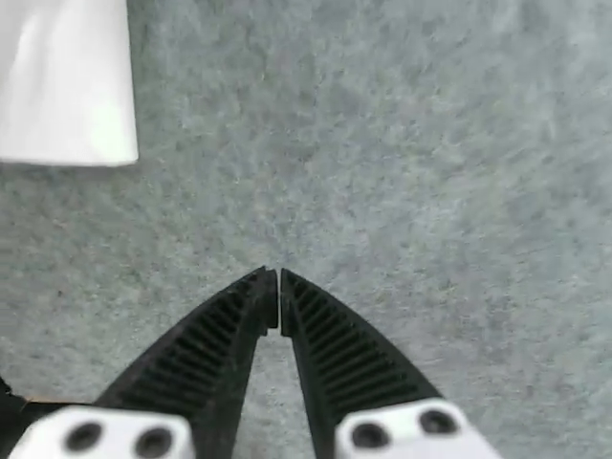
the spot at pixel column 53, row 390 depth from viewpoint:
20.3 cm
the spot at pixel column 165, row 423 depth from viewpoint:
7.3 cm
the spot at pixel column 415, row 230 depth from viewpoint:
18.0 cm
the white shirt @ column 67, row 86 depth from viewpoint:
15.5 cm
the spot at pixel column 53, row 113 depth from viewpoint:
15.7 cm
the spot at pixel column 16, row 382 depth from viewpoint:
20.0 cm
